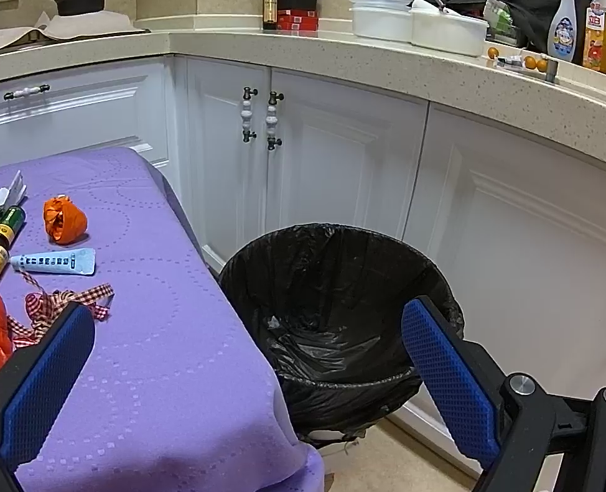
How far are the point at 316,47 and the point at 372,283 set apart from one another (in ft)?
1.238

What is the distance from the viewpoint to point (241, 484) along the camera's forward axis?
0.225m

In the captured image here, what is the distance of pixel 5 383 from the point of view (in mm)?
65

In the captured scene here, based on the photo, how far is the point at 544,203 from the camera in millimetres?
421

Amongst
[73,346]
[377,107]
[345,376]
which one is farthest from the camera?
[377,107]

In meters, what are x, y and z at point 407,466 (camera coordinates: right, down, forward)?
(0.260, 0.522, 0.771)

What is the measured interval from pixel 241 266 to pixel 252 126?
41.2 cm

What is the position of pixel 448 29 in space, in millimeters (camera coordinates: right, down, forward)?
(296, -400, 614)

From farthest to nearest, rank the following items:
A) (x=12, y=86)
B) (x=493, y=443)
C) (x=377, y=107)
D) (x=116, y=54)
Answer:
1. (x=116, y=54)
2. (x=12, y=86)
3. (x=377, y=107)
4. (x=493, y=443)

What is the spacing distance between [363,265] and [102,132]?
2.493ft

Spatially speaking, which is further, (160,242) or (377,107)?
(377,107)

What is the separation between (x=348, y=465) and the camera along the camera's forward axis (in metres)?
0.773

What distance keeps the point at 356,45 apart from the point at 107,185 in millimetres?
403

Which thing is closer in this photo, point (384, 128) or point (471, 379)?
point (471, 379)

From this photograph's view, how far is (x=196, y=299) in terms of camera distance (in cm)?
29.1

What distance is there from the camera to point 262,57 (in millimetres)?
658

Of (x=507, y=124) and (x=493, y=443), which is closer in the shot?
(x=493, y=443)

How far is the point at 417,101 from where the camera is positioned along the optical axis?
0.508 m

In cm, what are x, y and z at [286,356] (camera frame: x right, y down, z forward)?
(-2.0, 15.3, 51.5)

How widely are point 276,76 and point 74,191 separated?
1.454 feet

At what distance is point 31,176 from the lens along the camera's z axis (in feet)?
1.444

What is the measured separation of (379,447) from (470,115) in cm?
74.2

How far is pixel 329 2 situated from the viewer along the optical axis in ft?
3.670
